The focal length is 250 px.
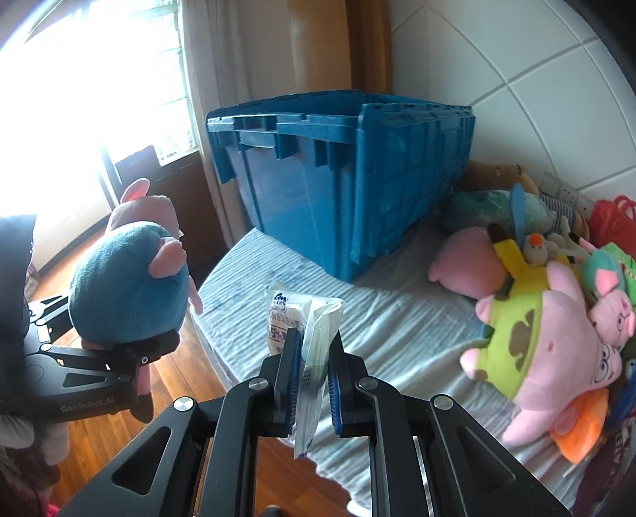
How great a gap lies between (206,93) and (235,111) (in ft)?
3.064

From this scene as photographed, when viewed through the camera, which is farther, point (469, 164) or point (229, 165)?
point (469, 164)

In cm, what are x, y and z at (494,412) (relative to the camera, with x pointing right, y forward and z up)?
(26.2, 23.7, -20.3)

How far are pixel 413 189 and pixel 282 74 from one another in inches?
49.70

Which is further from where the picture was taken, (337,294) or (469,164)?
(469,164)

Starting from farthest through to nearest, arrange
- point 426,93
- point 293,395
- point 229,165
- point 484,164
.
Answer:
point 426,93, point 484,164, point 229,165, point 293,395

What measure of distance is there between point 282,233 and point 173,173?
3.991 ft

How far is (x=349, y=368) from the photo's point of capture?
3.33 inches

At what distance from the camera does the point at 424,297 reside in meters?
0.408

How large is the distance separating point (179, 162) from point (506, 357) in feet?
5.492

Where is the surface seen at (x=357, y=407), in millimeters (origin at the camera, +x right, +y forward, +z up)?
(14, 68, -43)

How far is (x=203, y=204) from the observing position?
152.0 cm

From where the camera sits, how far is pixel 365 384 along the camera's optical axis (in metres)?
0.073

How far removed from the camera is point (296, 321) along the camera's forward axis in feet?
0.376

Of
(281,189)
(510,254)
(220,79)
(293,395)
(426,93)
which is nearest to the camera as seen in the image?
(293,395)

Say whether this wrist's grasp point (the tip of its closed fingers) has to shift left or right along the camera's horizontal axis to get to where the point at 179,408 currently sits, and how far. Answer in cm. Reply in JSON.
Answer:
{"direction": "left", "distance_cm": 4.2}

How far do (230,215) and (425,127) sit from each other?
1452 mm

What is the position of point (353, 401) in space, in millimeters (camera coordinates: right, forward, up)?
(13, 70, -41)

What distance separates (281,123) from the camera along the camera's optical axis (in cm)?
27.6

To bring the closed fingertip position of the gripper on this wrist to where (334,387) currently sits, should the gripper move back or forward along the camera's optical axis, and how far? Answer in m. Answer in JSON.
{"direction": "back", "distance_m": 0.053}

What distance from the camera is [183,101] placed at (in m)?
1.136

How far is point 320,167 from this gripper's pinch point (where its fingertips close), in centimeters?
23.7

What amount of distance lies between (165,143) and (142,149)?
0.686 feet

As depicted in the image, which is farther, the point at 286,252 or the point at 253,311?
the point at 286,252

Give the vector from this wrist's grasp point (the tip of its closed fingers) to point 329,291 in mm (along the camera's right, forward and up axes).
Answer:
(28, 309, 2)

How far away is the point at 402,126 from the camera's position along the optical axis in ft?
0.790

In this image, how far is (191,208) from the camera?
57.79 inches
